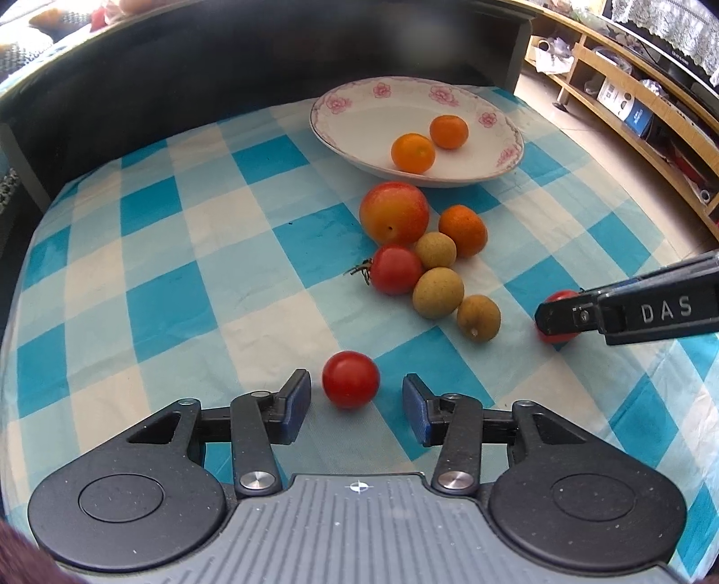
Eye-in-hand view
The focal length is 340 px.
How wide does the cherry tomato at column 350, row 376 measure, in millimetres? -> 25
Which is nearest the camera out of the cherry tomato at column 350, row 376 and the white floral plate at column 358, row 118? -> cherry tomato
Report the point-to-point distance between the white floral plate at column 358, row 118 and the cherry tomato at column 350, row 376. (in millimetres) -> 244
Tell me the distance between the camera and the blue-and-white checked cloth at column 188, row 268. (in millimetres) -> 198
